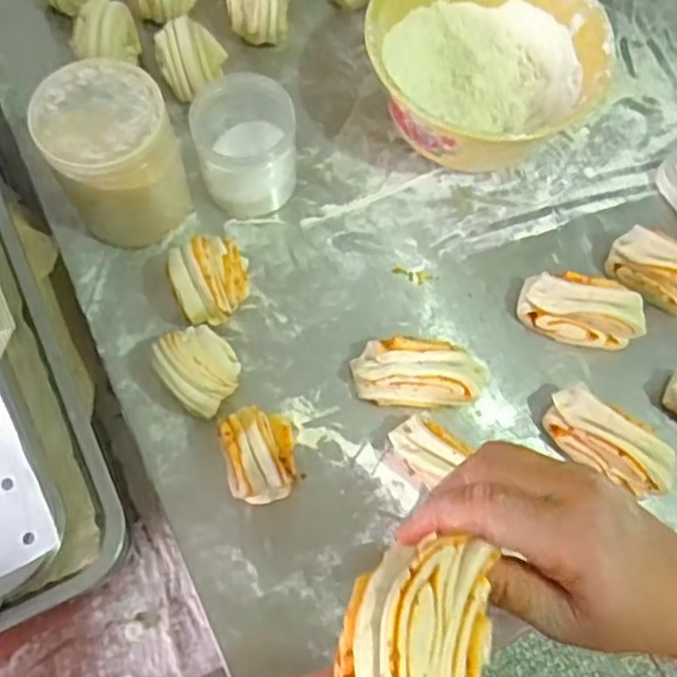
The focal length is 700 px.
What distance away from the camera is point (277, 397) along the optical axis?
0.560m

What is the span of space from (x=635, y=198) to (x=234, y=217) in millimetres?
364

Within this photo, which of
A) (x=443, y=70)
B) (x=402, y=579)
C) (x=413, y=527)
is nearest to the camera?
(x=402, y=579)

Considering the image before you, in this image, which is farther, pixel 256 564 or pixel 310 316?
pixel 310 316

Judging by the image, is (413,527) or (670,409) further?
(670,409)

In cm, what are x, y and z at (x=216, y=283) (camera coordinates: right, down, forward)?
(-9.4, -4.2, 54.4)

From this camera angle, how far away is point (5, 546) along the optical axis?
387 millimetres

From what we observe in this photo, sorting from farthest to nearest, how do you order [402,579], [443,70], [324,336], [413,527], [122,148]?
[443,70] > [324,336] > [122,148] > [413,527] > [402,579]

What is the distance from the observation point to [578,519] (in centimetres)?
29.0

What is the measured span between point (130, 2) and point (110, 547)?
20.80 inches

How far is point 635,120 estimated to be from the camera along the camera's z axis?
68.0cm

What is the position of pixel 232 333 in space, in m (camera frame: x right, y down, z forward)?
(-0.087, -0.004, 0.580)

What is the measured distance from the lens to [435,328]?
0.588 meters

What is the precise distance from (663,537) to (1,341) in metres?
0.382

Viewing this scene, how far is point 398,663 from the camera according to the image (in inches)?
9.71

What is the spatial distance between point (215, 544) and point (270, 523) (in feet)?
0.140

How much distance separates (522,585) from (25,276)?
38.5 cm

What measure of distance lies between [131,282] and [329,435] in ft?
0.705

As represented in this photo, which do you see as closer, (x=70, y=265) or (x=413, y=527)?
(x=413, y=527)

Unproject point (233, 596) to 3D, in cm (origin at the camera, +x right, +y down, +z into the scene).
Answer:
(-7.5, 18.5, 50.4)

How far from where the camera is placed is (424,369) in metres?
0.530

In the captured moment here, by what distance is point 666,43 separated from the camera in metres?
0.725

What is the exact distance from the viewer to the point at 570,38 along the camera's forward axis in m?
0.632
